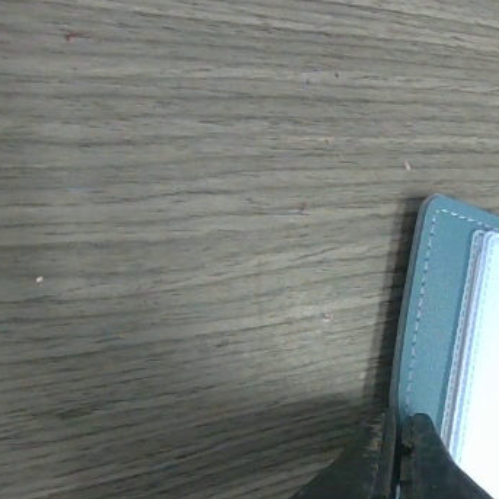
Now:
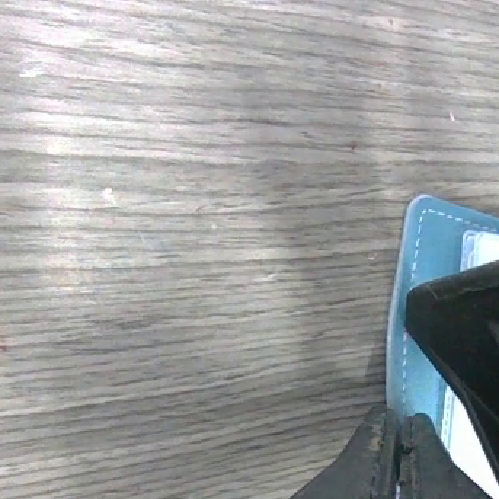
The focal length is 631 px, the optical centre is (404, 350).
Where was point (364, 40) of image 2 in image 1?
[308, 97]
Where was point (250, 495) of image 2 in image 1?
out of view
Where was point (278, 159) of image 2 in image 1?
[221, 229]
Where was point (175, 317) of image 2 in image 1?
[119, 401]
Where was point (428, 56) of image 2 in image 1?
[378, 106]
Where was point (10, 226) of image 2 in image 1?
out of view
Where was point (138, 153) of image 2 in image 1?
[70, 238]
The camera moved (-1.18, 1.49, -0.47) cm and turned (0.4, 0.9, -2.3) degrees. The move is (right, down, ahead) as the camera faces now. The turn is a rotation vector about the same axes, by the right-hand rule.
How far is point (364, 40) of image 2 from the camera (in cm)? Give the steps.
In image 1: (308, 97)
Lens distortion: small
Corrected for the turn = (308, 97) rotated by (-0.4, -0.9, 2.3) degrees = (308, 98)
Shift in y = 98 − 40 = 58 px
Pixels from centre = 98 − 350 = -252 px
Depth = (focal length × move down − pixels from centre × move ahead) / shift = (631 × 1.49 − (-252) × (-0.47)) / 58 = (940.19 − 118.44) / 58 = 821.75 / 58 = 14.2 cm
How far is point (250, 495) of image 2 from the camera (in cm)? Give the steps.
In image 1: out of view, so can't triangulate
Estimated depth ≈ 13.8 cm
